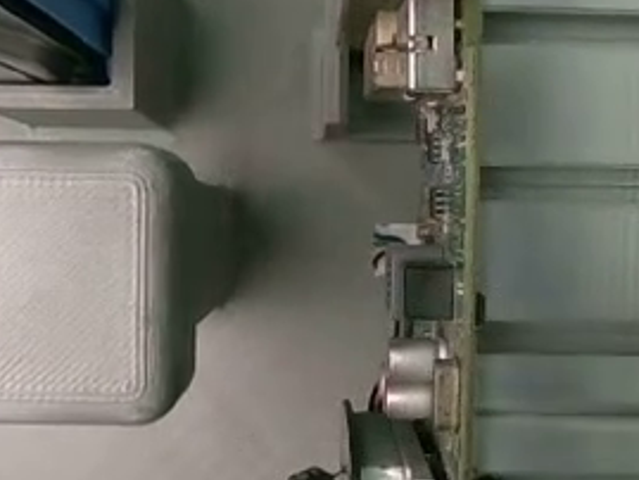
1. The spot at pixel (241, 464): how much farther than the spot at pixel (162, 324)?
14.1 cm.
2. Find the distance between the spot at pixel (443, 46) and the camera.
13.2 cm.
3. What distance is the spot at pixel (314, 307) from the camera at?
23.5 cm.
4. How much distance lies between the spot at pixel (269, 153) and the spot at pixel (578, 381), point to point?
9.8 cm.
